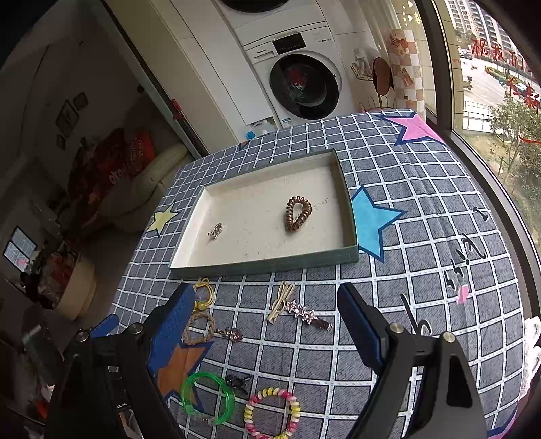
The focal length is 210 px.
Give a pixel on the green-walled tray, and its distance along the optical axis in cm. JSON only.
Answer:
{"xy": [263, 265], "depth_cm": 26.0}

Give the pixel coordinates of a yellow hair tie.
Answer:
(204, 297)

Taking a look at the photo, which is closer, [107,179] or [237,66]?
[237,66]

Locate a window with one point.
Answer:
(490, 142)

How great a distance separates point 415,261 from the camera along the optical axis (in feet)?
0.65

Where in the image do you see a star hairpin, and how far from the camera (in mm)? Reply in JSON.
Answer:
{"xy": [304, 312], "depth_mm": 216}

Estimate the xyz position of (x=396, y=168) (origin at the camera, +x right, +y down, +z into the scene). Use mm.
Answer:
(222, -105, 290)

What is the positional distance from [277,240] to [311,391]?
208mm

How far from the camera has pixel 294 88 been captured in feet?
3.73

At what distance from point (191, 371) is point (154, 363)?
0.23m

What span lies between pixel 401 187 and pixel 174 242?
0.44 m

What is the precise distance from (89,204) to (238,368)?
3.00 meters

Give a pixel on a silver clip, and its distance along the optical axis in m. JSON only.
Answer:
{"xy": [233, 334], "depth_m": 0.236}

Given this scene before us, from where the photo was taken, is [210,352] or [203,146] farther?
[203,146]

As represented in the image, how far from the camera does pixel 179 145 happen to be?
1343 mm

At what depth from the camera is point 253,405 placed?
0.550 ft

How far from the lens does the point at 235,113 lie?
4.524 feet

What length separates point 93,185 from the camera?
1.81 m

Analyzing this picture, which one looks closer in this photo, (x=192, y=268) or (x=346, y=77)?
(x=192, y=268)

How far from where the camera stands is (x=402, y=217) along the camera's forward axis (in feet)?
0.78

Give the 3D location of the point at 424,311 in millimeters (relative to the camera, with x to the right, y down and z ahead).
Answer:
(169, 85, 159)

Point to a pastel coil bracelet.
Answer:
(271, 393)

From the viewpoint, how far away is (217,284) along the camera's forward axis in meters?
0.30
